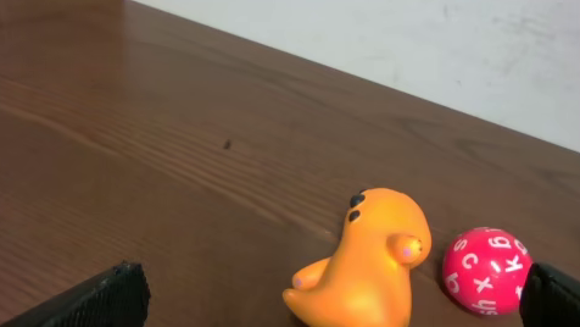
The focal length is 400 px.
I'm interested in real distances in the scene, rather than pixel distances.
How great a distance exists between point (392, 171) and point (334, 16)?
276 mm

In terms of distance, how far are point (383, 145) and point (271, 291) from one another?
244 mm

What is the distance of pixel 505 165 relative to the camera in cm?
47.6

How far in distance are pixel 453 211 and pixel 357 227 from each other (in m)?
0.169

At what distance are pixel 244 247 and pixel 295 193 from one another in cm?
8.1

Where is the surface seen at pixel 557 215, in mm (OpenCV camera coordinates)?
(298, 58, 414)

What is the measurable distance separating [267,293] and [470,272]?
0.146 metres

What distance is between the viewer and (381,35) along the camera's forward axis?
0.564 m

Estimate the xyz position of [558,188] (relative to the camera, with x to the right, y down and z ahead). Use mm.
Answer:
(331, 31, 456)

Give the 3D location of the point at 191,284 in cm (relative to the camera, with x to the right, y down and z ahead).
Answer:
(-6.7, 8.3, 28.4)

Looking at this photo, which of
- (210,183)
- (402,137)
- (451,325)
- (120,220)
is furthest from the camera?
(402,137)

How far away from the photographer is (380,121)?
0.511 metres

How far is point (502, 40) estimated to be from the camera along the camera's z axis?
50.3cm

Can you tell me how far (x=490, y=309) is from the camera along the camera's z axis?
27.4 cm

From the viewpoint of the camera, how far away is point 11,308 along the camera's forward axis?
25.5 cm

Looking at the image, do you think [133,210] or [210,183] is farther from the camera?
[210,183]

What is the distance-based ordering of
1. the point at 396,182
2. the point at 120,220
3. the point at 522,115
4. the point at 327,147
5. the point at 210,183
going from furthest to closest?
the point at 522,115
the point at 327,147
the point at 396,182
the point at 210,183
the point at 120,220

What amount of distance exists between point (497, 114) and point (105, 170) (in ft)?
1.684

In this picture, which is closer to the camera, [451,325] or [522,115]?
[451,325]

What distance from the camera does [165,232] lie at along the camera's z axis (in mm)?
317

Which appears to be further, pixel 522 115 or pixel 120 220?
pixel 522 115

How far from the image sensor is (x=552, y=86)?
50.7cm

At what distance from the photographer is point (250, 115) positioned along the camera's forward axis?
473 millimetres
